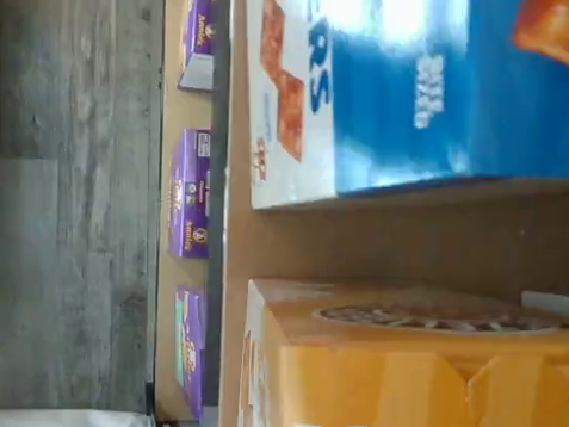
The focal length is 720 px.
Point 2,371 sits 97.2 centimeters from the camera.
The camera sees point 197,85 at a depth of 93.5 centimeters.
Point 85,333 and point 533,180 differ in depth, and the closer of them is point 533,180.
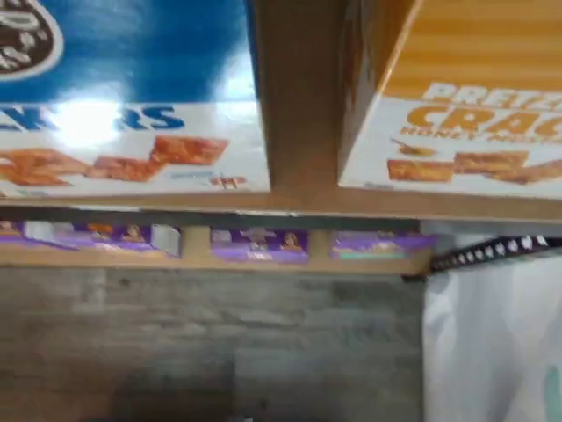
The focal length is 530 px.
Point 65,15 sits 11.0 centimeters from the camera.
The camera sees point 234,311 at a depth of 98.8 centimeters.
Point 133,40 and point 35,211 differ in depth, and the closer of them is point 133,40.
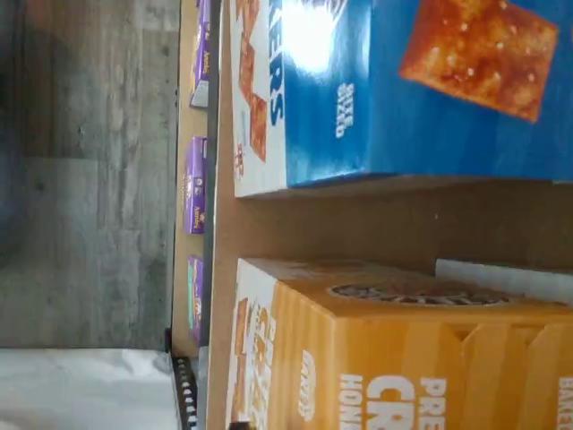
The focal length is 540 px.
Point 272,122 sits 21.6 centimeters from the camera.
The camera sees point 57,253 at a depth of 96.8 centimeters.
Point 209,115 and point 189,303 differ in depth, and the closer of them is point 209,115.
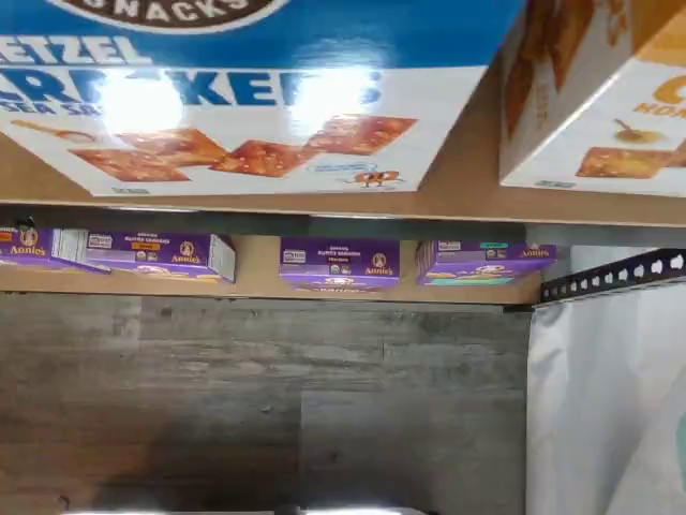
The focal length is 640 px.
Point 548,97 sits 22.1 centimeters from the camera.
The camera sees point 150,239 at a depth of 73.4 centimeters.
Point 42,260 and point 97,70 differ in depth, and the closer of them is point 97,70.
